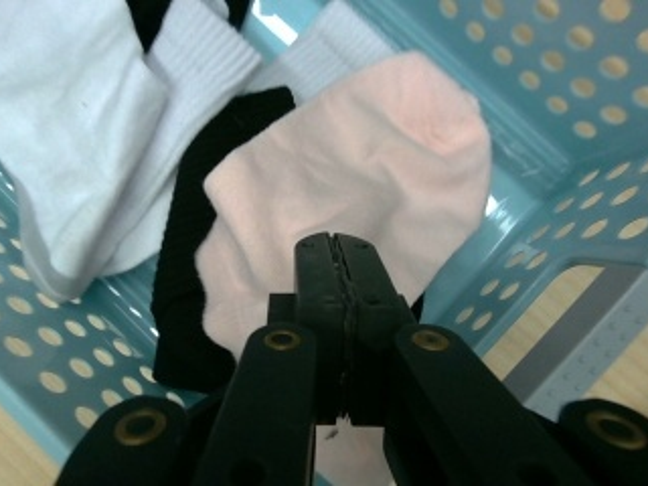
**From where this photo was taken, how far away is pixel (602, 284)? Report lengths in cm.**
12.9 centimeters

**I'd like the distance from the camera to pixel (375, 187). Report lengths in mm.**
139 millimeters

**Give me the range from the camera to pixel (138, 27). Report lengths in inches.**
6.9 inches

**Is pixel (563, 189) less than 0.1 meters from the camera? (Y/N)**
N

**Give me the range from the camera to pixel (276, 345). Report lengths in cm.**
7.1 centimeters

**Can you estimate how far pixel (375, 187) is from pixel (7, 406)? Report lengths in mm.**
120 millimeters

